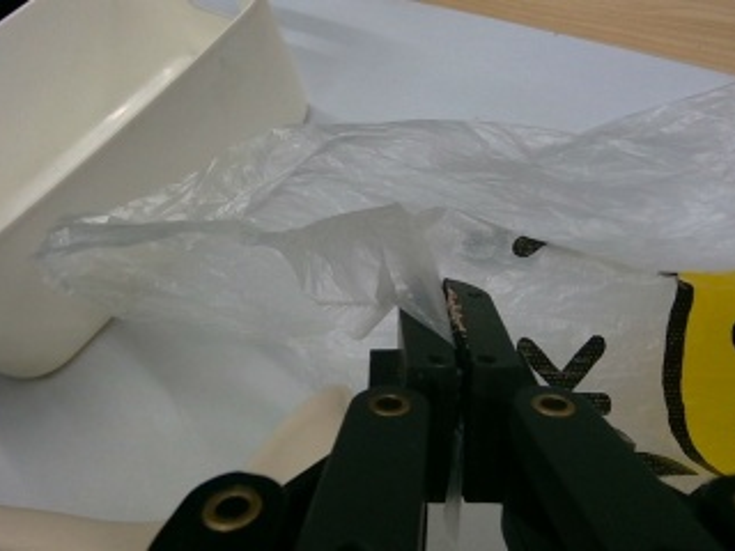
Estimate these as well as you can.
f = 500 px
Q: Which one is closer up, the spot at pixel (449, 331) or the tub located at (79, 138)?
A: spot at pixel (449, 331)
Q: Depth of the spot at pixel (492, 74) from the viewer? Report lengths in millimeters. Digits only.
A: 328
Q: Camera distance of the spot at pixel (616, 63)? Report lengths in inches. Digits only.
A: 11.9
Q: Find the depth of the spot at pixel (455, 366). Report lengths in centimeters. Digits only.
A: 8.1
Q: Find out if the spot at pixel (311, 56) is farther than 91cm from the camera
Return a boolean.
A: false
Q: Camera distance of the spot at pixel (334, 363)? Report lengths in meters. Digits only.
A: 0.251
